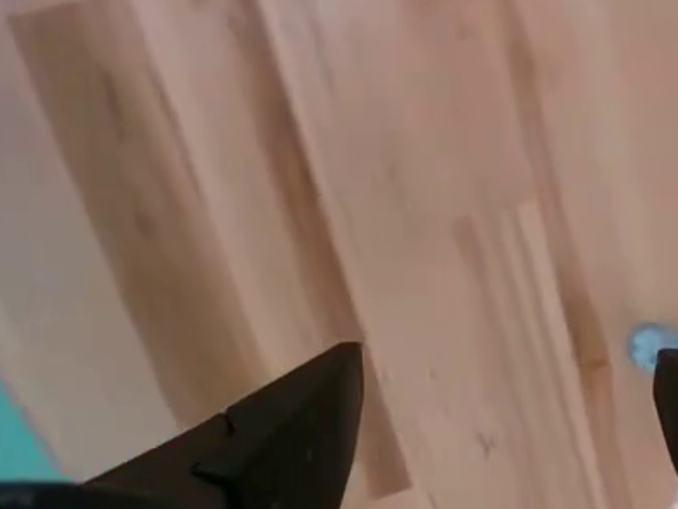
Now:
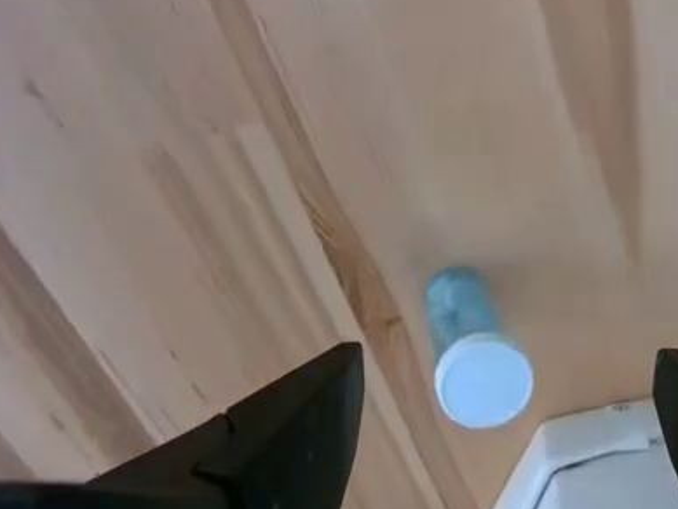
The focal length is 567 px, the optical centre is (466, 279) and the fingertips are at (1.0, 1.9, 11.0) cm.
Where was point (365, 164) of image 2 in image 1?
[600, 234]
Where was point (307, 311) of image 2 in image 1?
[540, 350]
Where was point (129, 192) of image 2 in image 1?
[437, 249]
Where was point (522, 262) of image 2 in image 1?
out of view
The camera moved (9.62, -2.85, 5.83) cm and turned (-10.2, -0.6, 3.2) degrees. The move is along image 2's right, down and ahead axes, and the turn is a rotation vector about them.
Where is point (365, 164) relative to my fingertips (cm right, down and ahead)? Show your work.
In image 1: (600, 234)
Lens distortion: small
With the camera's turn undone = (600, 234) rotated by (10.2, 0.6, -3.2) degrees = (605, 122)
Parallax in x = 605 - 365 = 240 px
Pixels from centre = 605 - 466 = 139 px
Depth = (focal length · move right - pixels from centre · move ahead) / parallax = (567 · 9.62 - 139 · 5.83) / 240 = (5454.54 - 810.37) / 240 = 4644.17 / 240 = 19.4 cm
Right of the camera = (x - centre x) · depth / focal length = (365 - 466) · 19.4 / 567 = -3.5 cm
Down from the camera = (y - centre y) · depth / focal length = (164 - 279) · 19.4 / 567 = -3.9 cm
From the fingertips = (right, down, depth) - fingertips = (-3.5, -3.9, 19.4) - (1.0, 1.9, 11.0) = (-4.5, -5.8, 8.4) cm
Would the fingertips close on that exact spot? no
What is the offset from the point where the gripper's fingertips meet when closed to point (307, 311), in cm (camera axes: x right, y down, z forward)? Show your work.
In image 1: (540, 350)
Lens distortion: small
With the camera's turn undone = (540, 350) rotated by (10.2, 0.6, -3.2) degrees = (547, 244)
Parallax in x = 547 - 307 = 240 px
Pixels from centre = 547 - 466 = 81 px
Depth = (focal length · move right - pixels from centre · move ahead) / parallax = (567 · 9.62 - 81 · 5.83) / 240 = (5454.54 - 472.23) / 240 = 4982.31 / 240 = 20.8 cm
Right of the camera = (x - centre x) · depth / focal length = (307 - 466) · 20.8 / 567 = -5.8 cm
Down from the camera = (y - centre y) · depth / focal length = (311 - 279) · 20.8 / 567 = 1.2 cm
From the fingertips = (right, down, depth) - fingertips = (-5.8, 1.2, 20.8) - (1.0, 1.9, 11.0) = (-6.8, -0.7, 9.8) cm
Would the fingertips close on that exact spot? no
